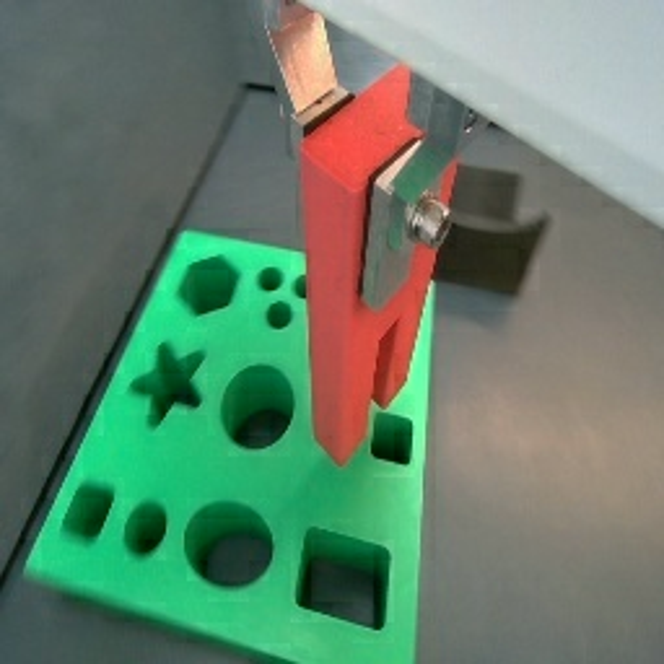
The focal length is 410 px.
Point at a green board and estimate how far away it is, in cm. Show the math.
Location: (198, 494)
Edges: (104, 396), (422, 502)
Apparent size = sqrt((422 - 104)^2 + (502 - 396)^2) = 335 px
Actual size: about 23.1 cm
Depth = focal length * actual size / apparent size = 410 * 23.1 / 335 = 28.3 cm
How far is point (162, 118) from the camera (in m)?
0.452
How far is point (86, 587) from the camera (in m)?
0.237
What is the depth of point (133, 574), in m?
0.240
